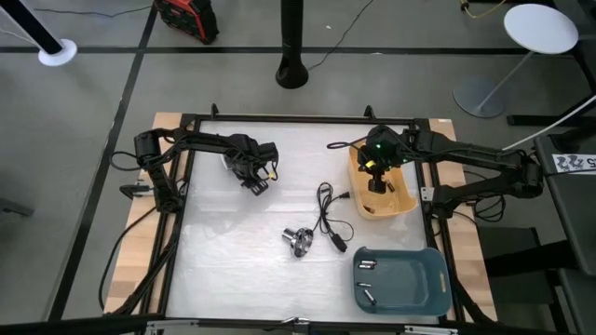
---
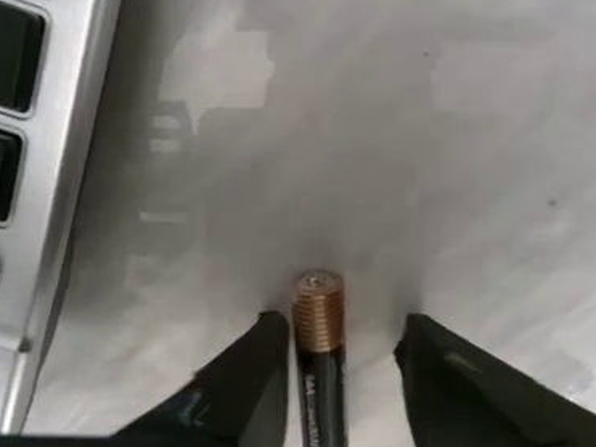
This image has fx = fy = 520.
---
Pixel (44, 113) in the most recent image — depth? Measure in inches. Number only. 2.9
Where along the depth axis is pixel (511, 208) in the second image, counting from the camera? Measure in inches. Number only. 3.7
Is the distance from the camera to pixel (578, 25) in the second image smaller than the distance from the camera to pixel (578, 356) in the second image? Yes
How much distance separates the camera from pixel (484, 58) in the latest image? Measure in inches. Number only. 3.3
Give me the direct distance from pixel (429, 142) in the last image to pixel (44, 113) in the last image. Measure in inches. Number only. 2.4
